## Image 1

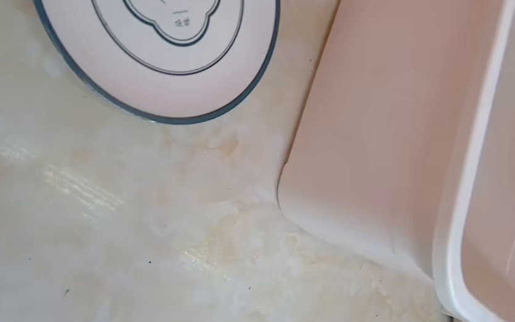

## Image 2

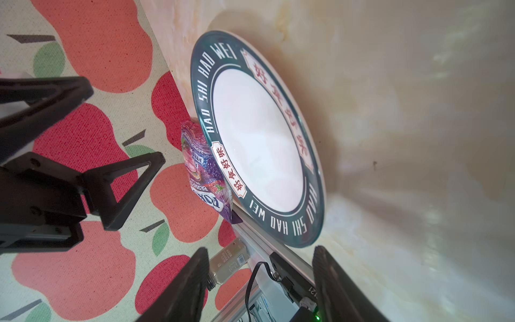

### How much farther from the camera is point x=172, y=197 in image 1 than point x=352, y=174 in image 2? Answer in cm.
21.5 centimeters

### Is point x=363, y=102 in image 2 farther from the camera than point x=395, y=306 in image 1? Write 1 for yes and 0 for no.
0

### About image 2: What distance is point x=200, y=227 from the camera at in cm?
About 44.3 centimeters

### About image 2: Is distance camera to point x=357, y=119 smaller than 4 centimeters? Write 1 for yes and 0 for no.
0

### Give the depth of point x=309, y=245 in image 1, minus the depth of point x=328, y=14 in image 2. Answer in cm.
33.1 centimeters

